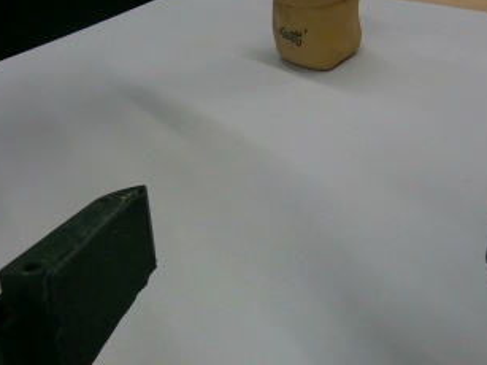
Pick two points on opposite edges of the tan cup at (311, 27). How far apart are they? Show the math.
True size ≈ 7.9 cm
Endpoints: (273, 27), (360, 27)
Size in pixels = 360 - 273 = 87 px
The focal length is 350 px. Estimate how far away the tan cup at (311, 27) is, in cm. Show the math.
Depth = focal length · true size / size in pixels = 350 · 7.9 / 87 = 31.8 cm
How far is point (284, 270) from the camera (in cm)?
17.8
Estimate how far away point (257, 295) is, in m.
0.170
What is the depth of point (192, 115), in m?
0.304
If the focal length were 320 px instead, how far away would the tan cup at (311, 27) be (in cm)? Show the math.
Depth = focal length · true size / size in pixels = 320 · 7.9 / 87 = 29.1 cm
